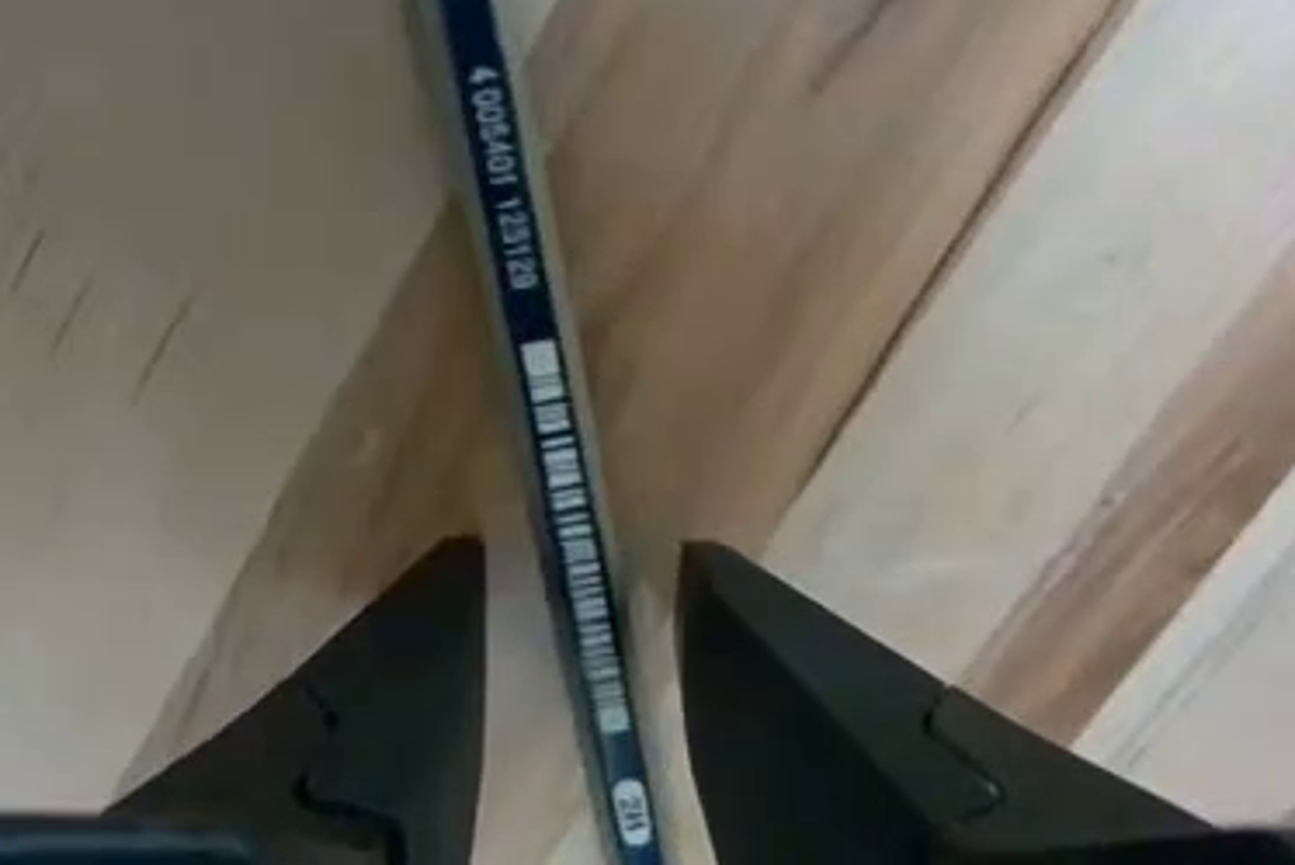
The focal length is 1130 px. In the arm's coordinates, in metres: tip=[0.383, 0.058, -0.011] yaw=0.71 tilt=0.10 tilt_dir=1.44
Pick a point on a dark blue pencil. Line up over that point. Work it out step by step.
Dark blue pencil: pixel (532, 359)
Spot straight below the gripper: (601, 598)
Offset right in the picture ≈ -0.006 m
Offset up in the picture ≈ 0.025 m
Picture right, in the arm's axes = (cos(yaw), sin(yaw)) = (cos(0.71), sin(0.71)) = (0.758, 0.652)
Picture up, in the arm's axes = (-sin(yaw), cos(yaw)) = (-0.652, 0.758)
Move = offset right × picture right + offset up × picture up = -0.006 × (0.758, 0.652) + 0.025 × (-0.652, 0.758) = (-0.021, 0.015) m
Goal = tip + move = (0.383, 0.058) + (-0.021, 0.015) = (0.362, 0.073) m
Length of the move = √((-0.021)² + 0.015²) = 0.026 m
Lined up already (within 0.02 m)? 0.026 ≥ 0.02, so no
